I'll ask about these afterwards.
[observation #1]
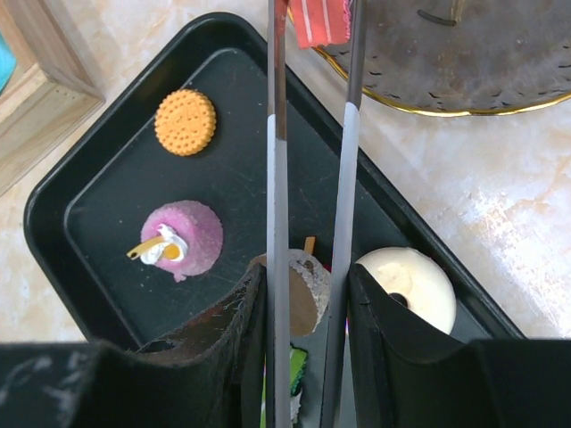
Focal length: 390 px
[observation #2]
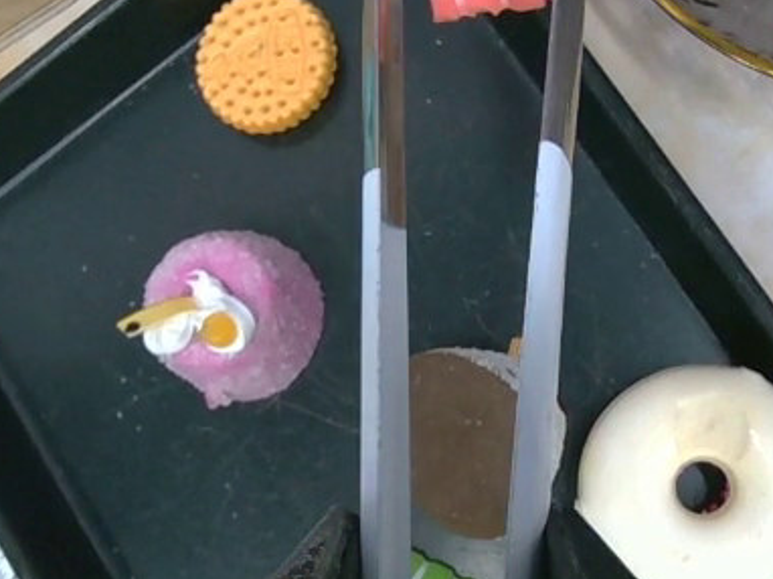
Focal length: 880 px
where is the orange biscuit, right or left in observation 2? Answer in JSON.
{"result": "left"}

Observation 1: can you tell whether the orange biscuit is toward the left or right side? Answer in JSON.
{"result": "left"}

